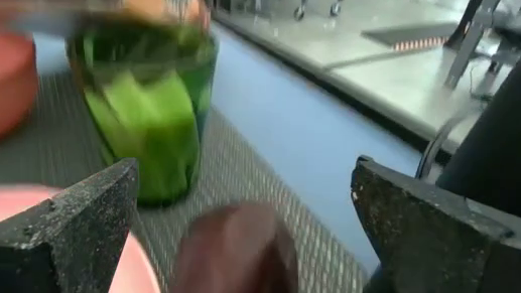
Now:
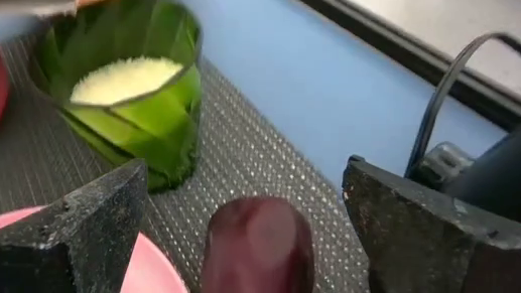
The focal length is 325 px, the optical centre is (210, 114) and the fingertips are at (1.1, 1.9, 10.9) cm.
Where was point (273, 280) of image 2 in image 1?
[245, 275]
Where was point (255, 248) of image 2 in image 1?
[229, 240]
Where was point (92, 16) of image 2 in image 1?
[127, 46]
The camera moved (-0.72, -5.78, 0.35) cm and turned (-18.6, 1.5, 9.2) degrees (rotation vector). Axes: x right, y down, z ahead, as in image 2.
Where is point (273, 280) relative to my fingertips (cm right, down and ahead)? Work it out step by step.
Match in image 1: (245, 275)
Lens distortion: small
With the camera's turn undone = (245, 275) rotated by (18.6, -1.5, -9.2) degrees = (248, 152)
Parallax in y = 152 - 280 = -128 px
Pixels from centre = 152 - 114 = 38 px
Depth = (focal length · move down - pixels from centre · move ahead) / parallax = (325 · (-5.78) - 38 · 0.35) / (-128) = (-1878.5 - 13.3) / (-128) = -1891.8 / (-128) = 14.8 cm
Right of the camera = (x - centre x) · depth / focal length = (273 - 210) · 14.8 / 325 = 2.9 cm
Down from the camera = (y - centre y) · depth / focal length = (280 - 114) · 14.8 / 325 = 7.6 cm
Offset = (right, down, depth) - fingertips = (2.9, 7.6, 14.8) - (1.1, 1.9, 10.9) = (1.8, 5.7, 3.9) cm
Between the fingers? no
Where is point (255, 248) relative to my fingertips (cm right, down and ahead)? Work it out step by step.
Match in image 1: (229, 240)
Lens distortion: small
With the camera's turn undone = (229, 240) rotated by (18.6, -1.5, -9.2) degrees = (230, 125)
Parallax in y = 125 - 248 = -123 px
Pixels from centre = 125 - 114 = 11 px
Depth = (focal length · move down - pixels from centre · move ahead) / parallax = (325 · (-5.78) - 11 · 0.35) / (-123) = (-1878.5 - 3.85) / (-123) = -1882.35 / (-123) = 15.3 cm
Right of the camera = (x - centre x) · depth / focal length = (255 - 210) · 15.3 / 325 = 2.1 cm
Down from the camera = (y - centre y) · depth / focal length = (248 - 114) · 15.3 / 325 = 6.3 cm
Offset = (right, down, depth) - fingertips = (2.1, 6.3, 15.3) - (1.1, 1.9, 10.9) = (1.0, 4.4, 4.4) cm
Between the fingers? no
